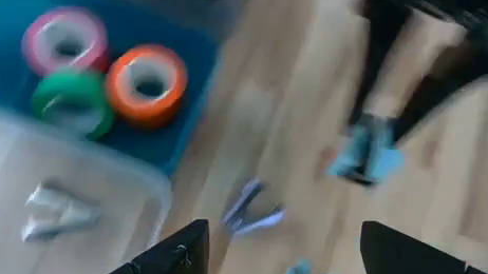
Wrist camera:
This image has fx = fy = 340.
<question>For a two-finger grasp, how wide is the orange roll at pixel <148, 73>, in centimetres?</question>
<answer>6.4 cm.</answer>
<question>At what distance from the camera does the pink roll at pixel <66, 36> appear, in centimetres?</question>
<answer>29.5 cm.</answer>
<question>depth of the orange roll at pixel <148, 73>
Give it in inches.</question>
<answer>11.7 in.</answer>
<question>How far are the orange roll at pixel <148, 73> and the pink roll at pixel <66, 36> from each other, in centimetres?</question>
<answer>7.9 cm.</answer>
